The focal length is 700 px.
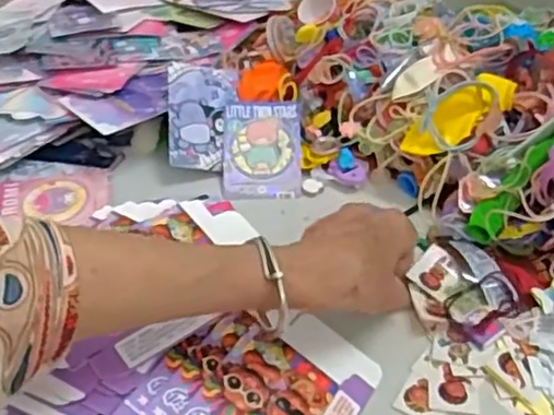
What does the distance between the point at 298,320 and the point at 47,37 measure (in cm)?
38.1

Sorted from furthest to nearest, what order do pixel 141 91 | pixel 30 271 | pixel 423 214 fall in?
pixel 141 91, pixel 423 214, pixel 30 271

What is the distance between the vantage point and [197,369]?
1.314 feet

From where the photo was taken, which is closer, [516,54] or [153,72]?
[516,54]

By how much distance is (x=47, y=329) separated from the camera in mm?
309

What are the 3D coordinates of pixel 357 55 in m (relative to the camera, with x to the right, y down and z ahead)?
(0.069, -0.129, 0.599)

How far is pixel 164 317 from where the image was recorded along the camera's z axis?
35.2 centimetres

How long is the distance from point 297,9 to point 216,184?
0.642 ft

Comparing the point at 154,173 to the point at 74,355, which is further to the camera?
the point at 154,173

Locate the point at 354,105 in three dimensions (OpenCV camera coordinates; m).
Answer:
(0.064, -0.083, 0.575)

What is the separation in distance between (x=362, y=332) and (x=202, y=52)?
31.6cm

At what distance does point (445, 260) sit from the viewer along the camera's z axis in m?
0.49

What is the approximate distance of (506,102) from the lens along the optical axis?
52.2cm

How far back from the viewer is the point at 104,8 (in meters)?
0.71

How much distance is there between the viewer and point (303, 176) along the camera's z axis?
574 mm

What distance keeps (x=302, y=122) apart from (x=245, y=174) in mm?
68

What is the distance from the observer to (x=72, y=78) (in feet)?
1.99

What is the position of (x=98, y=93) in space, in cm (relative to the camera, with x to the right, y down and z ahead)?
(-14.7, -9.4, 59.4)

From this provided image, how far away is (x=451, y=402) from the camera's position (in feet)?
1.38

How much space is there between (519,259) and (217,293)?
251 millimetres

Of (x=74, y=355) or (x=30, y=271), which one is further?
(x=74, y=355)

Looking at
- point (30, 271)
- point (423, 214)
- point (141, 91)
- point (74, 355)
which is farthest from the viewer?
point (141, 91)

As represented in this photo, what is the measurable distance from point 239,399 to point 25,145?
1.003 ft
